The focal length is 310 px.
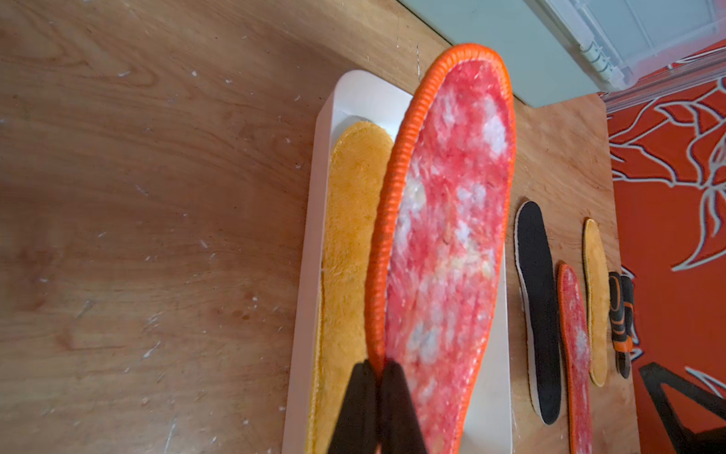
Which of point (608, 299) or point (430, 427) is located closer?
point (430, 427)

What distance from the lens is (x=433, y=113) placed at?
4.49 inches

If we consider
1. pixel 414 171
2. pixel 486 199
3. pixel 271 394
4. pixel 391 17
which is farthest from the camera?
pixel 391 17

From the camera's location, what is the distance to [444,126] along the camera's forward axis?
0.386ft

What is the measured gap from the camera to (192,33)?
0.18m

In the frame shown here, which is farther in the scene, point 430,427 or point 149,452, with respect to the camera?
point 149,452

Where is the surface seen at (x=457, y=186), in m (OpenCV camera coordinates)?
(0.039, -0.016, 0.125)

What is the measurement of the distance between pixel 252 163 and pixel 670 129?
0.83 m

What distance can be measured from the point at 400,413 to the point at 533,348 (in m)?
0.35

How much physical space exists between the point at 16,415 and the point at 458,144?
20.5 centimetres

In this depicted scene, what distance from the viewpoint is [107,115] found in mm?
154

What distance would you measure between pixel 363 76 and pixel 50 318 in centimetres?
19.7

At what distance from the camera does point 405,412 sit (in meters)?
0.07

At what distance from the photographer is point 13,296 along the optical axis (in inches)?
5.27

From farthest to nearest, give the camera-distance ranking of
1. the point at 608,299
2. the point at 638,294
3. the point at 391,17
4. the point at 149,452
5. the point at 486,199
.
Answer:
1. the point at 638,294
2. the point at 608,299
3. the point at 391,17
4. the point at 149,452
5. the point at 486,199

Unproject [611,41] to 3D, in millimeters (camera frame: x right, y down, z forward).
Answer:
(239, -167, 275)

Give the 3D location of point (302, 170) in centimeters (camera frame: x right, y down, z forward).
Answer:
(-4.2, -3.8, 21.2)

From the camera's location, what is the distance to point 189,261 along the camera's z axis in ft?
0.56

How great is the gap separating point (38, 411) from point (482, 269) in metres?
0.19

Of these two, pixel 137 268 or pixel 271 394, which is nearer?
pixel 137 268

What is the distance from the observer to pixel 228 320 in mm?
180

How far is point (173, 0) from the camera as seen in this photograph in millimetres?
173

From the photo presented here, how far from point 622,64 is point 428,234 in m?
0.35
